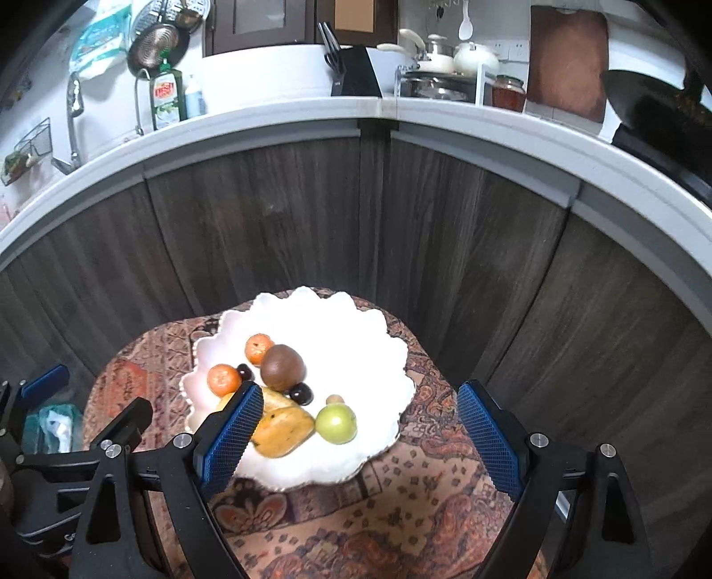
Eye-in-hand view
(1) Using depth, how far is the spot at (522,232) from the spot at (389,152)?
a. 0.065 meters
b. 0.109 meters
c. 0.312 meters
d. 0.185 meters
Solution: c
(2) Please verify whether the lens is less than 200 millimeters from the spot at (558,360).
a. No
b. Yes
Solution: a
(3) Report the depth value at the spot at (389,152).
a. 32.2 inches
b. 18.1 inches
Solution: b
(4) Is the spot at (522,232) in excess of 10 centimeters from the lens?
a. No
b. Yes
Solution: b
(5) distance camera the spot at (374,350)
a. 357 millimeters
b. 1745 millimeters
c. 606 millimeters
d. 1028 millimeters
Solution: a
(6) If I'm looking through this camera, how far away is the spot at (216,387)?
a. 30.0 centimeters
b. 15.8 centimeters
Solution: a
